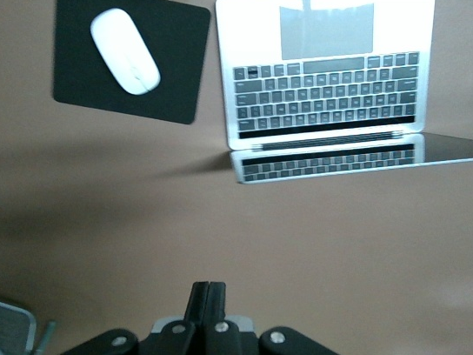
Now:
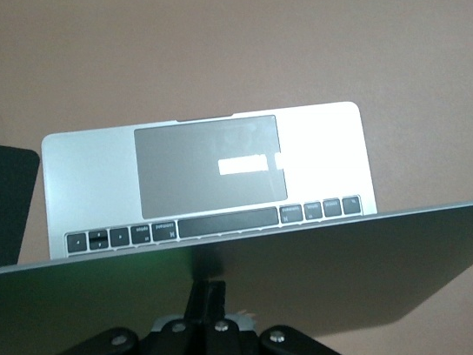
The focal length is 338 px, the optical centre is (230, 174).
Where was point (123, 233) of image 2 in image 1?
[268, 69]
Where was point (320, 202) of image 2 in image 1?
[393, 55]
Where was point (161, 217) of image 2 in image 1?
[292, 60]
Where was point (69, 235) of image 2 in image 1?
[234, 69]
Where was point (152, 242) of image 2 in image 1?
[285, 76]
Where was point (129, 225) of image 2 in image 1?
[272, 64]
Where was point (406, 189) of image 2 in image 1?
[451, 49]
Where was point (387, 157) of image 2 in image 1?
[445, 25]
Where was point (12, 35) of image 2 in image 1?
out of view
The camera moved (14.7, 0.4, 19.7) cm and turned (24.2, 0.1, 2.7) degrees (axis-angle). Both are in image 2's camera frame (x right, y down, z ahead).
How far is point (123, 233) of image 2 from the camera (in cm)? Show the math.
Match in image 1: (268, 69)
Lens distortion: small
Without the rotation = (268, 69) rotated by (-24.2, -0.1, -2.7) degrees = (264, 214)
Shift in x = 264 - 123 = 141 px
Pixels from centre = 264 - 230 = 34 px
Depth = (focal length · move right - pixels from centre · move ahead) / shift = (338 · 14.7 - 34 · 19.7) / 141 = (4968.6 - 669.8) / 141 = 4298.8 / 141 = 30.5 cm
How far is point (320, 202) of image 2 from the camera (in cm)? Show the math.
Match in image 1: (393, 55)
Lens distortion: small
Without the rotation = (393, 55) rotated by (-24.2, -0.1, -2.7) degrees = (381, 195)
Shift in x = 381 - 320 = 61 px
Pixels from centre = 381 - 230 = 151 px
Depth = (focal length · move right - pixels from centre · move ahead) / shift = (338 · 14.7 - 151 · 19.7) / 61 = (4968.6 - 2974.7) / 61 = 1993.9 / 61 = 32.7 cm
